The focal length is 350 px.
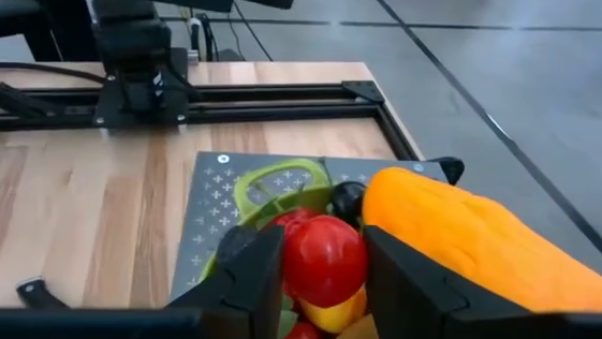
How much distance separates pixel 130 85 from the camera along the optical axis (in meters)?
0.470

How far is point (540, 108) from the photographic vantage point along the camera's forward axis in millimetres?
2437

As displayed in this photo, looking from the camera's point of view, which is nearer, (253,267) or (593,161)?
(253,267)

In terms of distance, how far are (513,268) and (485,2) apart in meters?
4.663

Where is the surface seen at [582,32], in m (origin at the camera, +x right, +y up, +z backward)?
(2.811, 1.367, -3.580)

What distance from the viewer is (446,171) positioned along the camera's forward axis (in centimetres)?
47.8

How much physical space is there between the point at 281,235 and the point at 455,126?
2289 mm

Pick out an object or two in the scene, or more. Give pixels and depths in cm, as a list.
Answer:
- small red ball [323, 258]: 9.1 cm

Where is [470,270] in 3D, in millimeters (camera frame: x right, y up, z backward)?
(55, -33, -114)

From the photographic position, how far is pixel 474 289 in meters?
0.066

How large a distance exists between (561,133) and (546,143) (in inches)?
7.85

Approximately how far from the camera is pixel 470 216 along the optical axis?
12.9cm

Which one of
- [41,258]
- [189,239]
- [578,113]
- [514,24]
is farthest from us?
[514,24]

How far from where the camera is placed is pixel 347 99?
61.6cm

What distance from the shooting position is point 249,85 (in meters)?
0.594

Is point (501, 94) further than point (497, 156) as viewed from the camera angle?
Yes

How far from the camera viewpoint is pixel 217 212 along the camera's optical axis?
258mm

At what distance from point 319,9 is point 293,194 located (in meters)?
3.417
